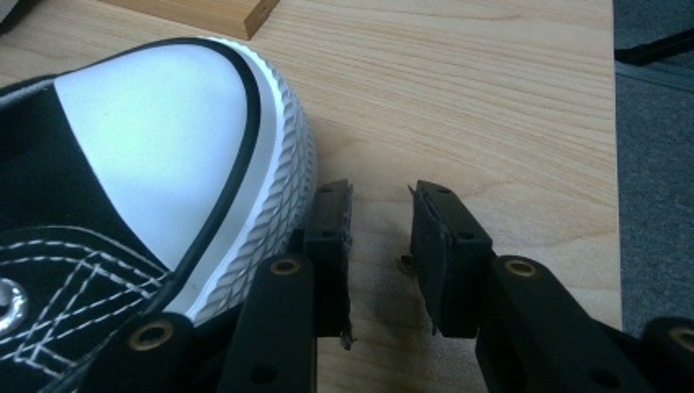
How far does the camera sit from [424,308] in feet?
0.343

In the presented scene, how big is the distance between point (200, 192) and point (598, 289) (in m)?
0.115

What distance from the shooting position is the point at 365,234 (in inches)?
4.53

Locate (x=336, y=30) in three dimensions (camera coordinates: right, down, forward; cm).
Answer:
(-0.4, -7.8, 16.5)

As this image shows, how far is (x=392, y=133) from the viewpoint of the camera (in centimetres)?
13.5

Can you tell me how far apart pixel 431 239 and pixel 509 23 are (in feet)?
0.453

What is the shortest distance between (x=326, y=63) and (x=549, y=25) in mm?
108

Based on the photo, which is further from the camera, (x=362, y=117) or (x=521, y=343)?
(x=362, y=117)

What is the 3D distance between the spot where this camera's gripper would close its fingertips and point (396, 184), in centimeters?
2.0

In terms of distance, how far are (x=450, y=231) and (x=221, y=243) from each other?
0.048 metres

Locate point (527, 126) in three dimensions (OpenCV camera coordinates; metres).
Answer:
(0.071, -0.027, 0.137)

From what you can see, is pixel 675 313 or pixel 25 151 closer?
pixel 25 151

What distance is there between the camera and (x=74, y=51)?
0.516 feet

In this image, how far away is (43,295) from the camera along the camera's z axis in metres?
0.062

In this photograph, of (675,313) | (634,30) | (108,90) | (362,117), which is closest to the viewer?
(108,90)

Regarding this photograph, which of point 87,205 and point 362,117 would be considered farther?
point 362,117

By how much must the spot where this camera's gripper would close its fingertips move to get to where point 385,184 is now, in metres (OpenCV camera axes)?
(0.005, -0.013, 0.012)

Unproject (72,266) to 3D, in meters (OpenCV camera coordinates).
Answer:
(-0.049, 0.012, 0.064)

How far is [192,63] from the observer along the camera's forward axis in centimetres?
8.6

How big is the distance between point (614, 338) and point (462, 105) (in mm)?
102

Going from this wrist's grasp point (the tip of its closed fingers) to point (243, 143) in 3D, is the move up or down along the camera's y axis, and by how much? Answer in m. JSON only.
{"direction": "up", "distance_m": 0.020}

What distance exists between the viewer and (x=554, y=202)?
12.1 centimetres

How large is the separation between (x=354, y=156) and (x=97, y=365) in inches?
3.84

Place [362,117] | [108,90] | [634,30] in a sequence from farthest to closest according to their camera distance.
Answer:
[634,30]
[362,117]
[108,90]

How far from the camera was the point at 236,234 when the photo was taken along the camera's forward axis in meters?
0.076

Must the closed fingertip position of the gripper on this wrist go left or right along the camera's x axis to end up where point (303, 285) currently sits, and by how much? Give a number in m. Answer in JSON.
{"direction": "left", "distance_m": 0.017}

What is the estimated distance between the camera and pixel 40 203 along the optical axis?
6.5 centimetres
